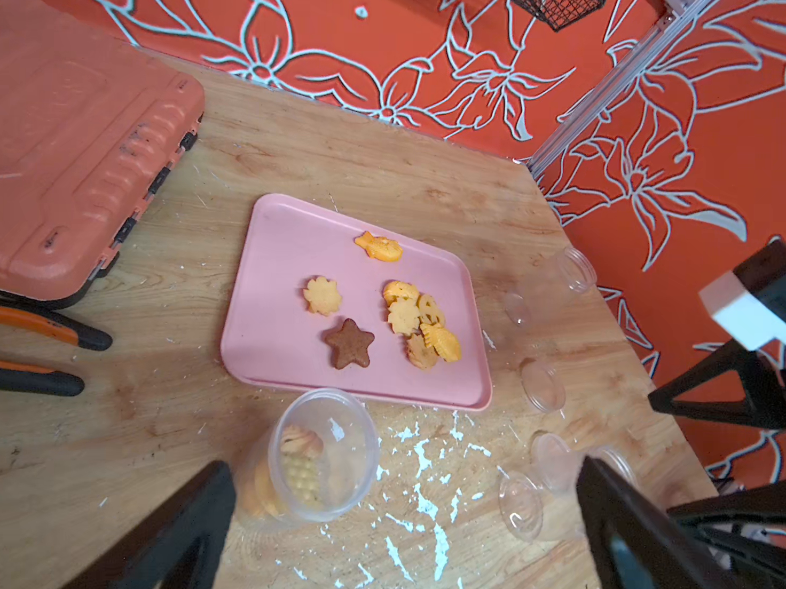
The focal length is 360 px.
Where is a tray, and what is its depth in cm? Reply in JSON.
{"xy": [282, 254], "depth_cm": 40.2}
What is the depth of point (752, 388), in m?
0.266
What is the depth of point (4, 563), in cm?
20.4
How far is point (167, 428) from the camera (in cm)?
27.2
